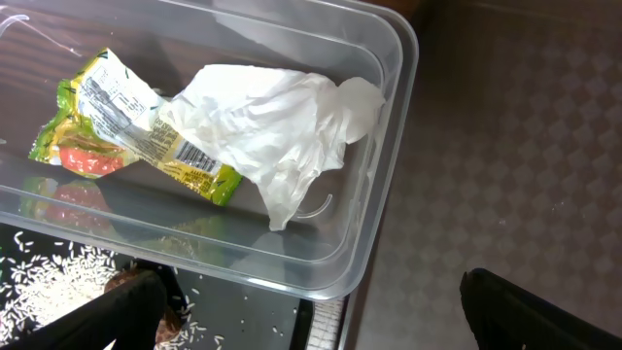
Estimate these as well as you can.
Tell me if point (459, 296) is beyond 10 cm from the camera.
yes

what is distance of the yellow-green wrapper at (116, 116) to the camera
20.7 cm

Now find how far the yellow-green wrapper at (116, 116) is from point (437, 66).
22.4 cm

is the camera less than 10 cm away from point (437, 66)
no

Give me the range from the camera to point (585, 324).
6.2 cm

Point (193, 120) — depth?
21.4 cm

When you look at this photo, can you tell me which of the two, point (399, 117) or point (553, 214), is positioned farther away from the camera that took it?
point (553, 214)

